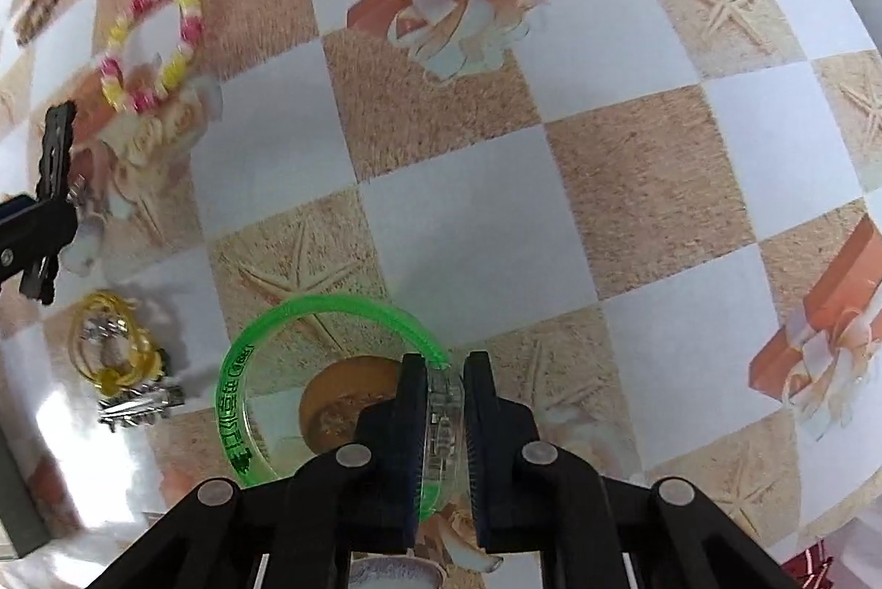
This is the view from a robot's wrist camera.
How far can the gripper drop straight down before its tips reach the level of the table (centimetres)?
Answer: 1.8cm
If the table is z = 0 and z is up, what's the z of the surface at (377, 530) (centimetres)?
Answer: 8.8cm
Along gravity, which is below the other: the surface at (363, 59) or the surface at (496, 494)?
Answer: the surface at (363, 59)
